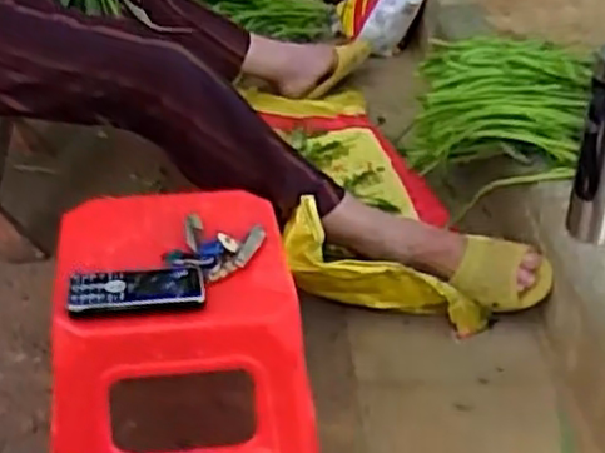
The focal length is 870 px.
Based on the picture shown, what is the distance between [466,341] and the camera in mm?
1122

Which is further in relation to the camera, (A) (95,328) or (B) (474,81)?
(B) (474,81)

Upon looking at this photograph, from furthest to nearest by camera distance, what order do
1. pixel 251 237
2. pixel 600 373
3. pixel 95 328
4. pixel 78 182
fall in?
pixel 78 182 > pixel 600 373 > pixel 251 237 > pixel 95 328

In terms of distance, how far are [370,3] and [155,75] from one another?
809 millimetres

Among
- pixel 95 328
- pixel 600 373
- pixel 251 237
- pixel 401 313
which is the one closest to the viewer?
pixel 95 328

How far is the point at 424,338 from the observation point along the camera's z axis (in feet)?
3.704

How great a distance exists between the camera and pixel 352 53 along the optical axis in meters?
1.620

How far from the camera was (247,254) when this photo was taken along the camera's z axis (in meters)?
0.829

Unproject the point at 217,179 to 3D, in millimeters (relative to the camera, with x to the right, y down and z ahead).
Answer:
(-103, -56, 1044)

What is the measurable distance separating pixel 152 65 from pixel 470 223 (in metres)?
0.530

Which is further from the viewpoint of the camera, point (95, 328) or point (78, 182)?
point (78, 182)

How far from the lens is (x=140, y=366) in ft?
2.548

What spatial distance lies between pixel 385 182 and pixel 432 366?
34.3 cm

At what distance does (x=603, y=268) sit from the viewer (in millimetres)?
1037

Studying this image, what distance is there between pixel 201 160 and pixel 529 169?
1.534ft

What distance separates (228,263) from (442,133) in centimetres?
50.5

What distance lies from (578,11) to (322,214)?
1.031 meters

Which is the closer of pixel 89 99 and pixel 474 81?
pixel 89 99

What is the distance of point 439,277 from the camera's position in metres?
1.106

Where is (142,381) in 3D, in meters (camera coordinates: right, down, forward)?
(-0.146, 0.141, 0.784)

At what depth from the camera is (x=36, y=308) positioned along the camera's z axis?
113.5cm

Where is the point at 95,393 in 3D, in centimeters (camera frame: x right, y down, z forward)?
(-18.7, 15.2, 77.4)

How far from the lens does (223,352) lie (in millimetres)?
782
